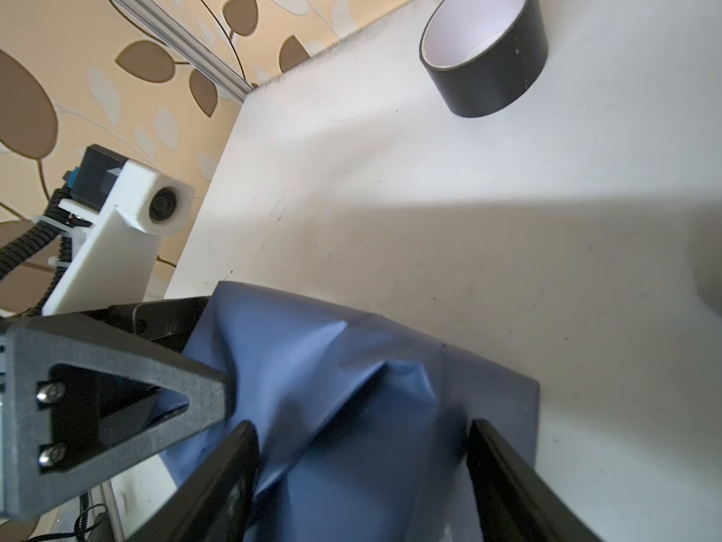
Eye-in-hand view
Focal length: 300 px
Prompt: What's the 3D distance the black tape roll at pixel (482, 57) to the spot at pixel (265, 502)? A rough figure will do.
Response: 249mm

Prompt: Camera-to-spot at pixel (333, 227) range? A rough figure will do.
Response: 324mm

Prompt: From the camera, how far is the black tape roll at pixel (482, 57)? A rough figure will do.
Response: 198mm

